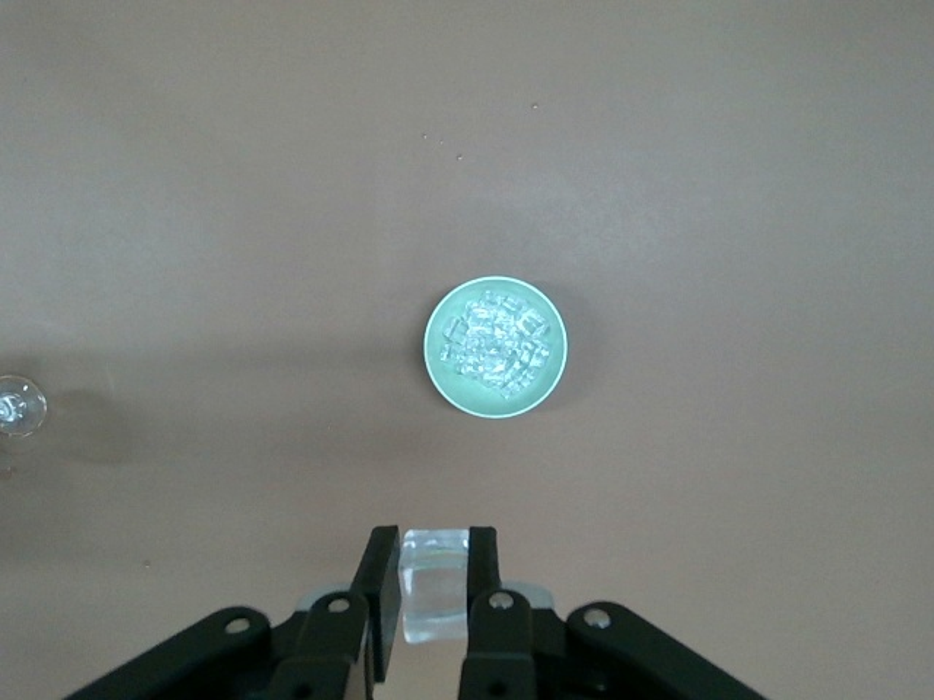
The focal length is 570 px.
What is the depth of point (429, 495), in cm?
60.8
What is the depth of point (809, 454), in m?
0.59
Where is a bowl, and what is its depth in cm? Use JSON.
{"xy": [477, 400], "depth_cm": 56.2}
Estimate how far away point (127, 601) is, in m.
0.64
